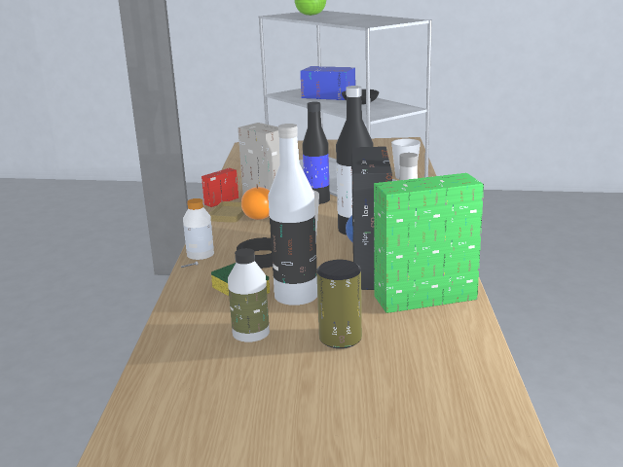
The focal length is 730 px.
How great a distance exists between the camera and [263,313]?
1.12 metres

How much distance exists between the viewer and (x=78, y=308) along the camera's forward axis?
2.80 meters

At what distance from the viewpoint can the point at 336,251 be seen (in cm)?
143.5

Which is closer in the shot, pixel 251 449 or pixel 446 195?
pixel 251 449

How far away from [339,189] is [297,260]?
0.33 meters

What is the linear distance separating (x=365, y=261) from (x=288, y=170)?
0.22m

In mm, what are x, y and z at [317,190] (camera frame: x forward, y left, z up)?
(1678, -15, 100)

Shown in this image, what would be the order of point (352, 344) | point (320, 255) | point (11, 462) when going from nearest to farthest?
point (352, 344) < point (320, 255) < point (11, 462)

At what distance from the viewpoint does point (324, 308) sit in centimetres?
107.6

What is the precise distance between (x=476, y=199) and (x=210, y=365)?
48.7cm

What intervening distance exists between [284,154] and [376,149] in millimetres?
235

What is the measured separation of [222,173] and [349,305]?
728 millimetres

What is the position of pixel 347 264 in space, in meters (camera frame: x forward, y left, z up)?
(1.087, -0.053, -0.046)

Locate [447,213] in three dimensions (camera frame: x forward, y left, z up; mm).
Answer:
(1151, -215, 32)

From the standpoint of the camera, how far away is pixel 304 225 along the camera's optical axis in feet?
3.88

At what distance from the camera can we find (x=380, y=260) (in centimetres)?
118.9

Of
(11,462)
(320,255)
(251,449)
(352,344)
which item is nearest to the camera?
(251,449)

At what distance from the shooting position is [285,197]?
3.813ft

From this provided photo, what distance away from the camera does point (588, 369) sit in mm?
2286

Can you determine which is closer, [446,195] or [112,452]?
[112,452]

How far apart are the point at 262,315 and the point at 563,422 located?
1.28m

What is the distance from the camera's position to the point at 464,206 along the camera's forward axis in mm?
1154
